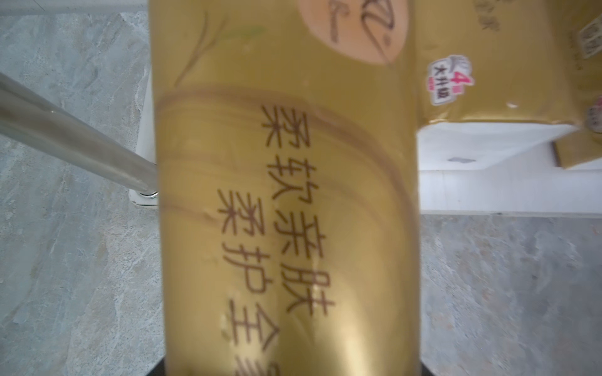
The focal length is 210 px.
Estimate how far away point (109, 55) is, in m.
0.282
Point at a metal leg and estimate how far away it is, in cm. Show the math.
Position in the image: (78, 150)
Opposite edges: (62, 159), (84, 122)
Span in the image = √((84 − 62)² + (159 − 122)²) = 43 px
True span ≈ 2.1 cm
Depth = focal length × true span ÷ span in the image = 210 × 2.1 ÷ 43 = 10.3 cm
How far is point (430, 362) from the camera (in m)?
0.202
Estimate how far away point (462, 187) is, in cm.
16.9
